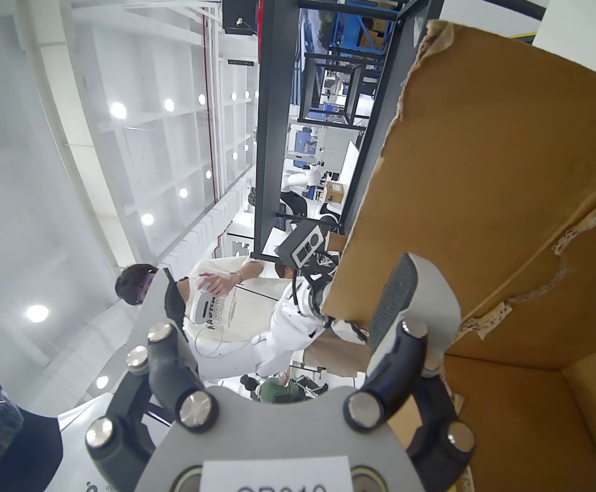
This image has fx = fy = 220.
<question>Please tell me the depth of the spot at 391,99 as seen from the camera.</question>
<answer>approx. 58.4cm</answer>
<question>Of the two, the spot at 414,205 and the spot at 272,119, which is closest to the camera?</question>
<answer>the spot at 414,205</answer>
<question>If I drew a straight line from the spot at 391,99 to the spot at 472,259, how long would it be?</question>
<answer>approx. 60.5cm</answer>
